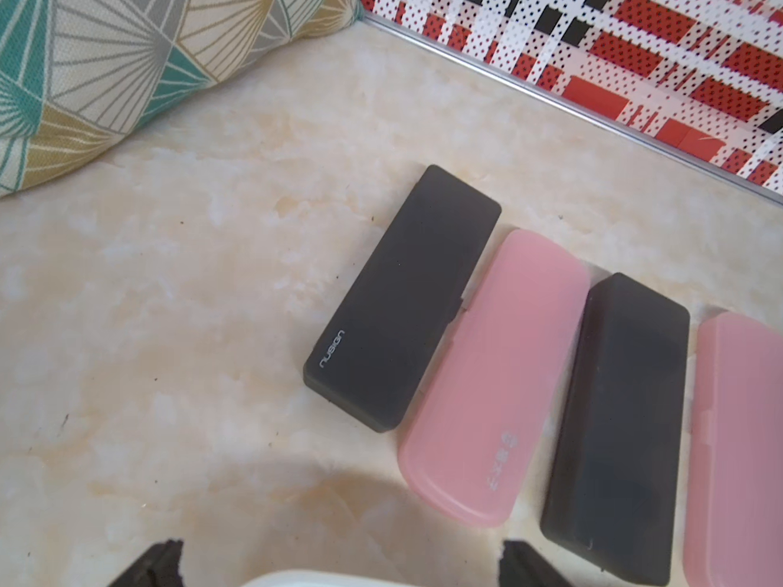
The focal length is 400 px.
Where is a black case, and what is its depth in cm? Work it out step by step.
Position in the image: (376, 346)
Opposite edges: (360, 270), (448, 323)
Size in the image = √((448 - 360)² + (323 - 270)²) = 103 px
Physical size ≈ 6.8 cm
Distance from the camera = focal length × physical size / size in the image = 400 × 6.8 / 103 = 26.4 cm
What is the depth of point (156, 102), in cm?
27.5
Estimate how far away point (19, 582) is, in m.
0.20
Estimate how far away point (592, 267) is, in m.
0.34
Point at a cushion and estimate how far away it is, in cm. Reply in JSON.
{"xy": [10, 81], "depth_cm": 21.0}
